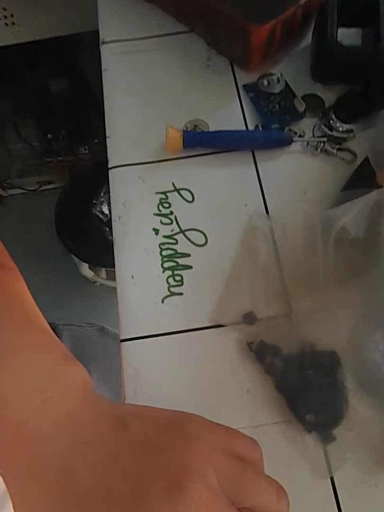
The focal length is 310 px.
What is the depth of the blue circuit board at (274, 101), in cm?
22.4
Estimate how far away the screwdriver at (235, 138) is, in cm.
21.3
